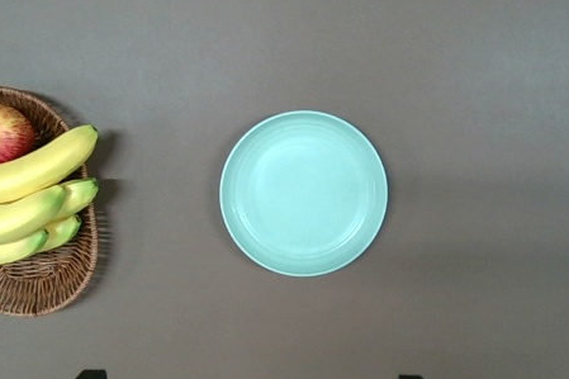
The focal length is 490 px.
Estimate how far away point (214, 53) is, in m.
0.58
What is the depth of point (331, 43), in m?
0.57
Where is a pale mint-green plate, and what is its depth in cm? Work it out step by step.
Position in the image: (303, 180)
Endpoints: (219, 193), (387, 193)
Size in pixels = 387 − 219 = 168 px
Actual size ≈ 19.9 cm
Distance from the camera = focal length × actual size / size in pixels = 490 × 19.9 / 168 = 58.0 cm
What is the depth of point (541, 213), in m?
0.61
